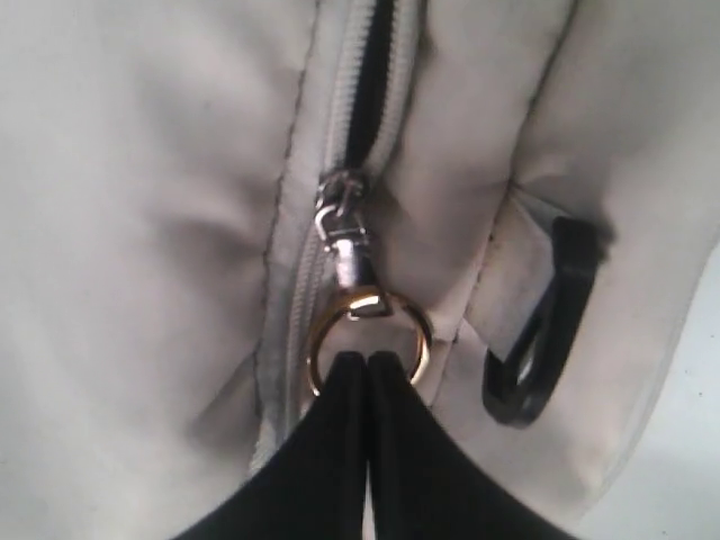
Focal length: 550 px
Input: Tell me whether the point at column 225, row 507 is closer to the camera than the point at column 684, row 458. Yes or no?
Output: Yes.
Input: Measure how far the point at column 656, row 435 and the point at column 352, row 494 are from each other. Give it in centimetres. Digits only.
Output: 27.5
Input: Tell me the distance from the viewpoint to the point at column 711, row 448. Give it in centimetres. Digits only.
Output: 28.7
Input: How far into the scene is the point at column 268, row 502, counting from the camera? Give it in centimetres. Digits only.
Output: 6.6
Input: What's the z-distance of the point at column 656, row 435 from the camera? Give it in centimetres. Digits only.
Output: 28.9
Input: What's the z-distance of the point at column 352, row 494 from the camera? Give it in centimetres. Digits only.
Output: 7.1
